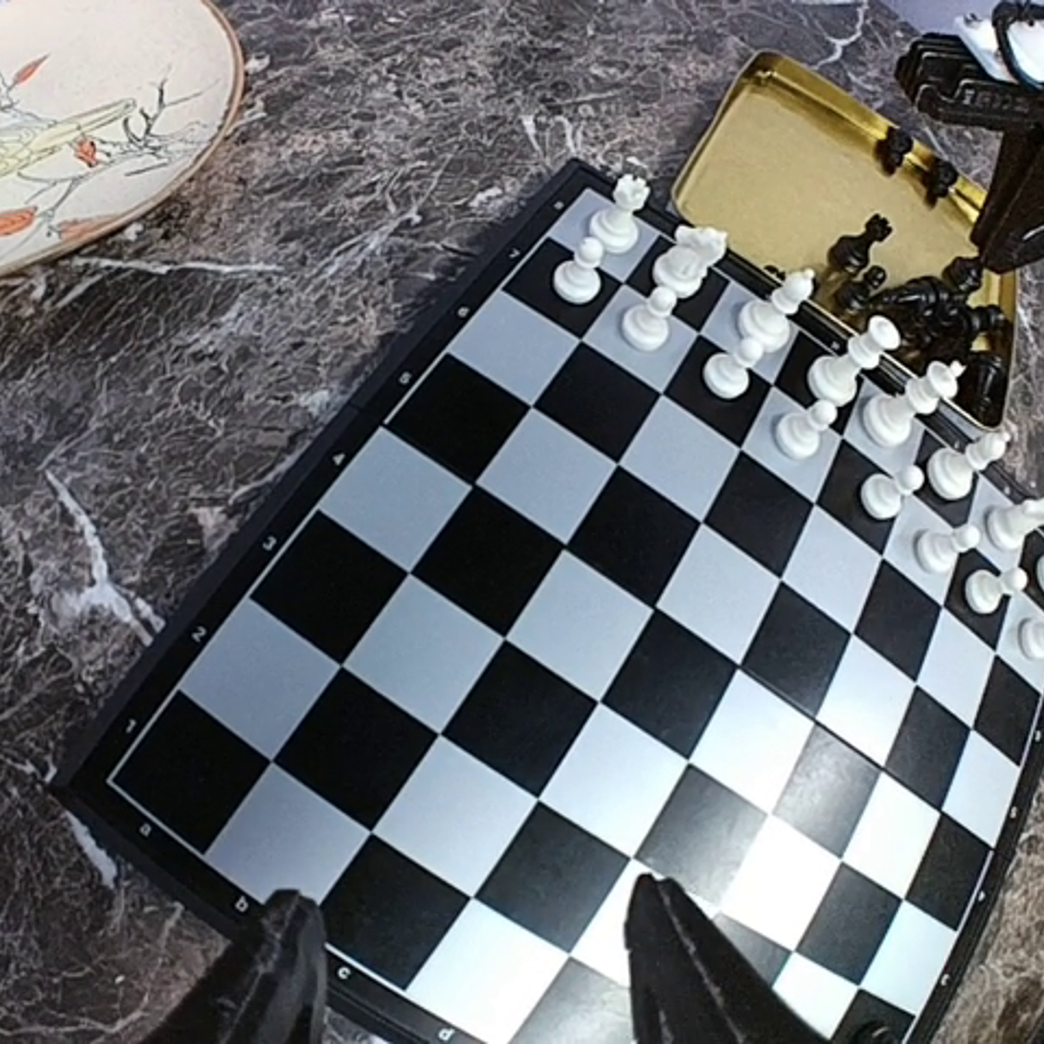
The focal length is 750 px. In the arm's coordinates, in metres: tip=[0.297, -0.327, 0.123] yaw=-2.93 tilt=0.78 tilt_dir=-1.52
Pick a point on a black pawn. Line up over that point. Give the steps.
Black pawn: at (897, 146)
Where the gripper would land: (419, 858)
Offset right in the image ≈ 0.249 m
Offset up in the image ≈ 0.314 m
Image right, in the arm's axes = (cos(yaw), sin(yaw)) = (cos(-2.93), sin(-2.93)) = (-0.978, -0.210)
Image up, in the arm's axes = (-sin(yaw), cos(yaw)) = (0.210, -0.978)
Move = offset right · image right + offset up · image up = 0.249 · (-0.978, -0.210) + 0.314 · (0.210, -0.978) = (-0.178, -0.359) m
Goal = tip + move = (0.297, -0.327) + (-0.178, -0.359) = (0.119, -0.686) m
Length of the move = √((-0.178)² + (-0.359)²) = 0.401 m
Lined up already (within 0.02 m)? 0.401 ≥ 0.02, so no
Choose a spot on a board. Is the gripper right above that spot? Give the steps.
Board: at (544, 642)
Where the gripper would land: (419, 858)
Offset right in the image ≈ 0.035 m
Offset up in the image ≈ 0.058 m
Image right, in the arm's axes = (cos(yaw), sin(yaw)) = (cos(-2.93), sin(-2.93)) = (-0.978, -0.210)
Image up, in the arm's axes = (-sin(yaw), cos(yaw)) = (0.210, -0.978)
Move = offset right · image right + offset up · image up = 0.035 · (-0.978, -0.210) + 0.058 · (0.210, -0.978) = (-0.022, -0.064) m
Goal = tip + move = (0.297, -0.327) + (-0.022, -0.064) = (0.275, -0.391) m
Length of the move = √((-0.022)² + (-0.064)²) = 0.068 m
Lined up (within 0.02 m)? 0.068 ≥ 0.02, so no
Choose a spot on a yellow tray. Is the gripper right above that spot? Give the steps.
Yellow tray: at (786, 172)
Where the gripper would land: (419, 858)
Offset right in the image ≈ 0.171 m
Offset up in the image ≈ 0.278 m
Image right, in the arm's axes = (cos(yaw), sin(yaw)) = (cos(-2.93), sin(-2.93)) = (-0.978, -0.210)
Image up, in the arm's axes = (-sin(yaw), cos(yaw)) = (0.210, -0.978)
Move = offset right · image right + offset up · image up = 0.171 · (-0.978, -0.210) + 0.278 · (0.210, -0.978) = (-0.109, -0.308) m
Goal = tip + move = (0.297, -0.327) + (-0.109, -0.308) = (0.188, -0.635) m
Length of the move = √((-0.109)² + (-0.308)²) = 0.327 m
Lined up (within 0.02 m)? 0.327 ≥ 0.02, so no
